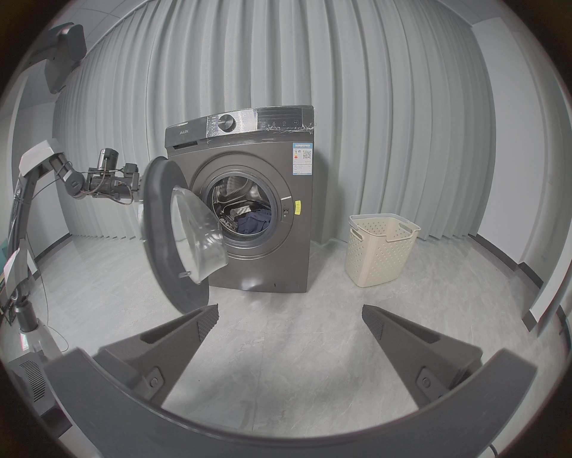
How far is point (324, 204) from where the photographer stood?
1112 millimetres

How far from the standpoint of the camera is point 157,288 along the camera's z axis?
2.539 feet

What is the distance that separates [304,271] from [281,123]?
24.41 inches

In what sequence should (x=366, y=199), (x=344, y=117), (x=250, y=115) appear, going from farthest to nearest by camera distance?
1. (x=366, y=199)
2. (x=344, y=117)
3. (x=250, y=115)

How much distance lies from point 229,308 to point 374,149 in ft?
4.43

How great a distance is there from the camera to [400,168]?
0.97 meters

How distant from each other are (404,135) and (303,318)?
135.4cm

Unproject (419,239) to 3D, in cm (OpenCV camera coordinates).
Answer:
(131.8, 11.9, 123.7)

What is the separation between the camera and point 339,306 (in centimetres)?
71.0

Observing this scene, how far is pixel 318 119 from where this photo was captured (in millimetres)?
880

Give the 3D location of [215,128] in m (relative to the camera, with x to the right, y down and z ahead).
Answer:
(-0.250, -0.352, 0.462)

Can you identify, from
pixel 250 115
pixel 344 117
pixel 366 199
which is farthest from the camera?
pixel 366 199

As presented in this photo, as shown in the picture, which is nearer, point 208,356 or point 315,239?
point 208,356

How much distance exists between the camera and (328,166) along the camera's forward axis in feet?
3.25

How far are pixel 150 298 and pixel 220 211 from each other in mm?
715

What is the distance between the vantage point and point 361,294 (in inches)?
30.04

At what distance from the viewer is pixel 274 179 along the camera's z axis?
54.6cm

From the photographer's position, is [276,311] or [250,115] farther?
[276,311]

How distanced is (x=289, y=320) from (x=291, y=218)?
1.544ft

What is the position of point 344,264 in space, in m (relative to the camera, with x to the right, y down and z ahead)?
(0.395, 0.253, 1.005)

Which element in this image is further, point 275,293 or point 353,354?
point 275,293

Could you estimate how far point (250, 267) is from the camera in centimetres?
72.8

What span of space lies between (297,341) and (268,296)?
28.9 centimetres
